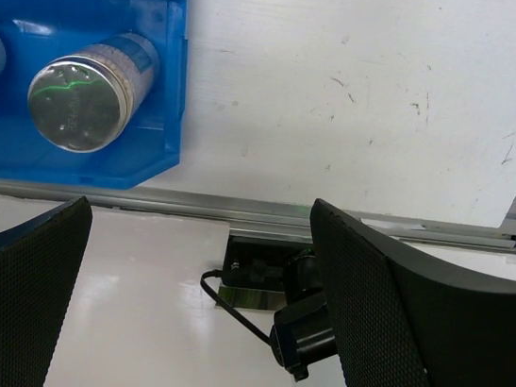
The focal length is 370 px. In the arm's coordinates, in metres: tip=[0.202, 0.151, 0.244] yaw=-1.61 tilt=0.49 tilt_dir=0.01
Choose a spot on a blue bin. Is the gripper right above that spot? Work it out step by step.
Blue bin: at (46, 13)
Where the gripper would land: (216, 90)
Offset right in the picture ≈ -0.156 m
Offset up in the picture ≈ 0.071 m
Picture right, in the arm's axes = (cos(yaw), sin(yaw)) = (cos(-1.61), sin(-1.61)) = (-0.039, -0.999)
Picture up, in the arm's axes = (-sin(yaw), cos(yaw)) = (0.999, -0.039)
Move = offset right * picture right + offset up * picture up = -0.156 * (-0.039, -0.999) + 0.071 * (0.999, -0.039) = (0.077, 0.153) m
Target = tip + move = (0.202, 0.151) + (0.077, 0.153) = (0.279, 0.304) m
Length of the move = sqrt(0.077^2 + 0.153^2) = 0.171 m
Lined up (within 0.02 m)? 0.171 >= 0.02, so no
